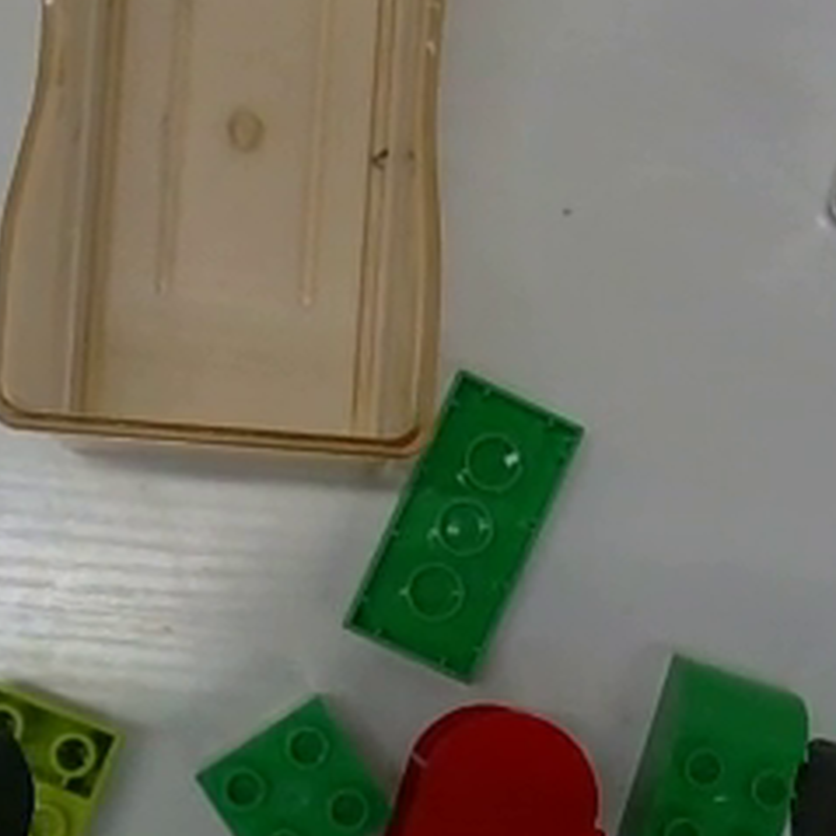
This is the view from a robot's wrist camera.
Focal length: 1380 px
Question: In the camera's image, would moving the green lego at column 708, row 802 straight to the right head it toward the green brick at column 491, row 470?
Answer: no

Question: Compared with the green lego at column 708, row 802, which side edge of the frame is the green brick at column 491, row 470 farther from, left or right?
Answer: right

